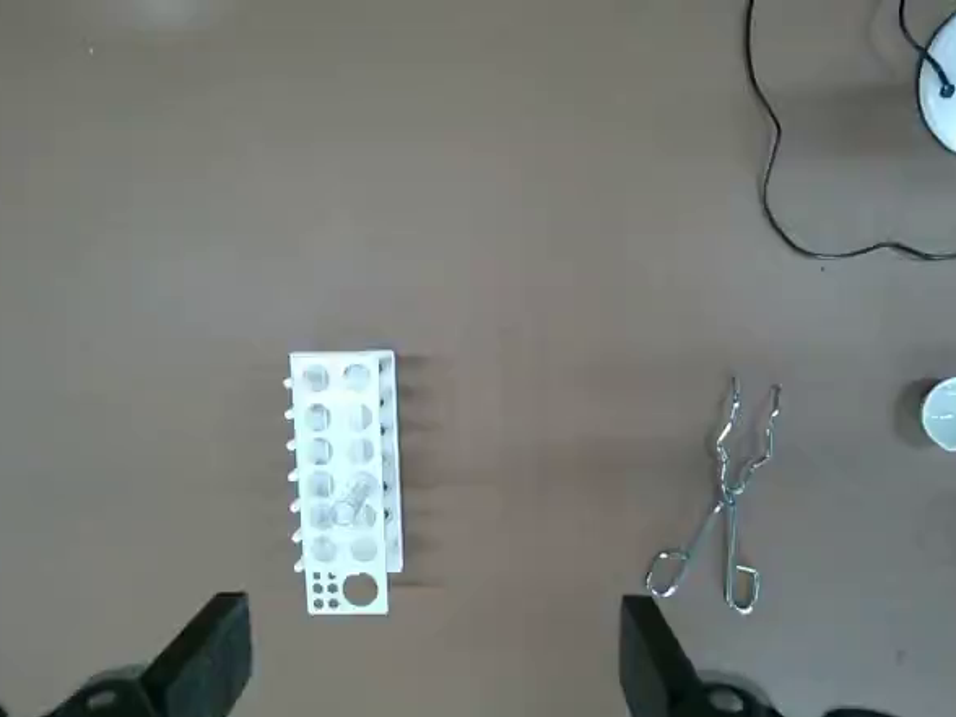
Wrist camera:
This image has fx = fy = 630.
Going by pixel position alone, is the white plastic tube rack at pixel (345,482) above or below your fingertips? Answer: In the 2D image, the white plastic tube rack at pixel (345,482) is above the fingertips.
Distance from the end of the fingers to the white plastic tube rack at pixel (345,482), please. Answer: The white plastic tube rack at pixel (345,482) sits 0.383 meters from the gripper's fingertips.
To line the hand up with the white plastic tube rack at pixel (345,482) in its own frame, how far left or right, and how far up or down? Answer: Aligning the claw with the white plastic tube rack at pixel (345,482) in the gripper's frame takes 0.104 meters left and 0.065 meters down.
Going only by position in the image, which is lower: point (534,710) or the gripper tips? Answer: Point (534,710) is lower in the image.
